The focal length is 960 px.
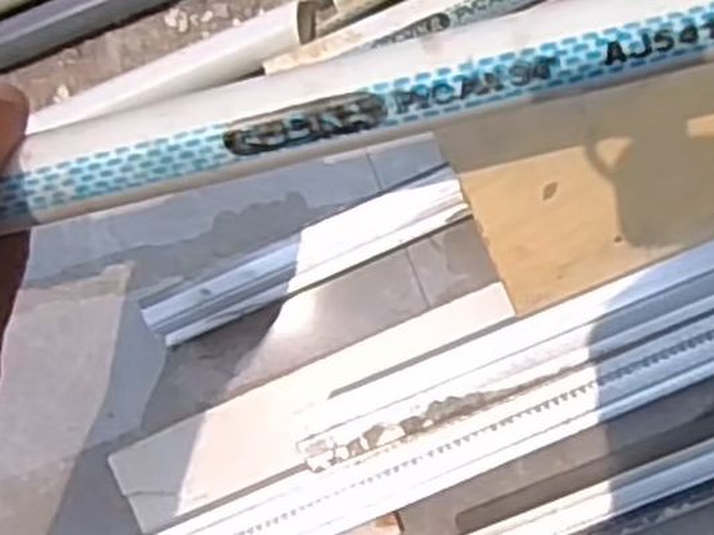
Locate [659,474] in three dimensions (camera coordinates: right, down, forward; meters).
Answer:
(0.147, 0.101, 0.461)

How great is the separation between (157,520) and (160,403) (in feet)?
0.206

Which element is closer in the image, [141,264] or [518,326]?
[518,326]

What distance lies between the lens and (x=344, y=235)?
47.6cm

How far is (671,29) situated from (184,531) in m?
0.346

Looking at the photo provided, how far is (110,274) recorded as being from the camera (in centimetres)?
52.0

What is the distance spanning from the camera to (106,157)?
0.263 meters

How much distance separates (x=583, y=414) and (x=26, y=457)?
29.9 centimetres

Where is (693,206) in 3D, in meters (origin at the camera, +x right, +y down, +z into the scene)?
(0.156, -0.029, 0.441)

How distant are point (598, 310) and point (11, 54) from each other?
0.341m

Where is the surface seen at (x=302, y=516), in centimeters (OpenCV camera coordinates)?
(-2.7, 12.3, 47.2)

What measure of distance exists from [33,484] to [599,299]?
1.050 ft

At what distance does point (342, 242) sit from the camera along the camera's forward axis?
0.476 m

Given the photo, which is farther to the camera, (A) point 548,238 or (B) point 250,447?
(B) point 250,447

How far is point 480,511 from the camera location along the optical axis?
487 millimetres

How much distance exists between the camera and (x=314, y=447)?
0.435 m

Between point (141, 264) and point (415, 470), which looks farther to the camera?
point (141, 264)

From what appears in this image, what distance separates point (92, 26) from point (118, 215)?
10.5 cm

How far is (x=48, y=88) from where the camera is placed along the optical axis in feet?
1.757

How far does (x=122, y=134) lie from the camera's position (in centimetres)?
26.2

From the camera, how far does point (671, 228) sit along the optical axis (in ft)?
1.455
